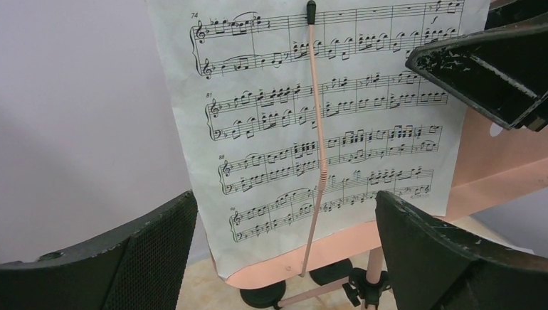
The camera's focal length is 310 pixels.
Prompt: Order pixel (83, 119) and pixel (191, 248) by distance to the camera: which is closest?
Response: Pixel (83, 119).

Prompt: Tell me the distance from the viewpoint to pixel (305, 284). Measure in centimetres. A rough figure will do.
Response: 74cm.

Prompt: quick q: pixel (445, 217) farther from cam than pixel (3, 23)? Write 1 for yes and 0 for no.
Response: 0

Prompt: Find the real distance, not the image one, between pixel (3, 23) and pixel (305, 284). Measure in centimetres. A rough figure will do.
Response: 76cm.

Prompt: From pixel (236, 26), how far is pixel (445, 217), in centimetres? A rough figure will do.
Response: 24cm.

